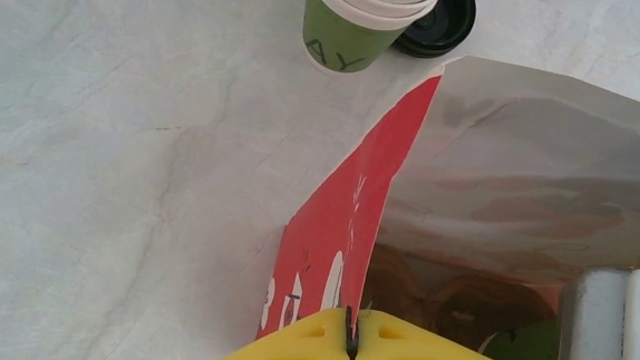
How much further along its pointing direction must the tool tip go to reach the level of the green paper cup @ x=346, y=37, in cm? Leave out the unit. 24.3
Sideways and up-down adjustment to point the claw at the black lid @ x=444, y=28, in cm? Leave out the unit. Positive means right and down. [8.4, -1.4]
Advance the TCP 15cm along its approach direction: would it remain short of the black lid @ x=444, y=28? yep
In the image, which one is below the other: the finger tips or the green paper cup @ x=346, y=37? the finger tips
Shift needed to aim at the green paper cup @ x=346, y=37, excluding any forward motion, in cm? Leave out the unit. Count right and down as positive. [-0.3, -2.2]
